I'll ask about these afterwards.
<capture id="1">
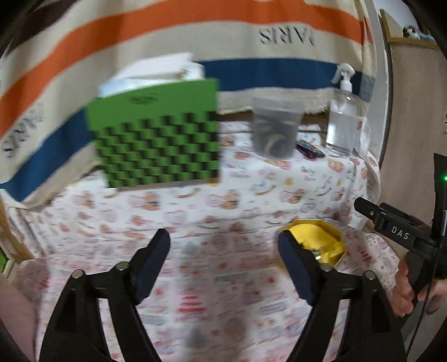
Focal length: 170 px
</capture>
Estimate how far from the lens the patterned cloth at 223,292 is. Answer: The z-distance from the camera to the patterned cloth at 223,292 is 21.9 cm.
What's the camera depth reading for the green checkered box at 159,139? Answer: Seen from the camera, the green checkered box at 159,139 lies at a depth of 19.5 cm.
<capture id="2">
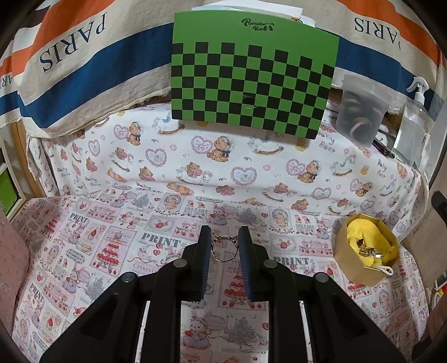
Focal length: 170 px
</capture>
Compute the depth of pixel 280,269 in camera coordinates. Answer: The camera is separated from pixel 280,269 by 7.0 cm.
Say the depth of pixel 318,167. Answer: From the lens, pixel 318,167 is about 22.2 cm away.
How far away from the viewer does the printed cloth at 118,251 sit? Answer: From where the picture was taken, the printed cloth at 118,251 is about 18.5 cm away.
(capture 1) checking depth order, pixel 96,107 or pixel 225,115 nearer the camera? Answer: Pixel 96,107 and pixel 225,115 differ in depth, and the closer of them is pixel 96,107.
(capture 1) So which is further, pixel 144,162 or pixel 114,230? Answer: For pixel 144,162 versus pixel 114,230, the deeper object is pixel 114,230.
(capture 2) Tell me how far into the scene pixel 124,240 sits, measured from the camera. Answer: The depth at pixel 124,240 is 19.9 cm.
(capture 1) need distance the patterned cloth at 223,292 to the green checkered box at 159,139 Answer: Going straight from the patterned cloth at 223,292 to the green checkered box at 159,139 covers 23.1 cm.
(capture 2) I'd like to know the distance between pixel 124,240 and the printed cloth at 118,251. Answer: The printed cloth at 118,251 lies at a distance from pixel 124,240 of about 2.0 cm.
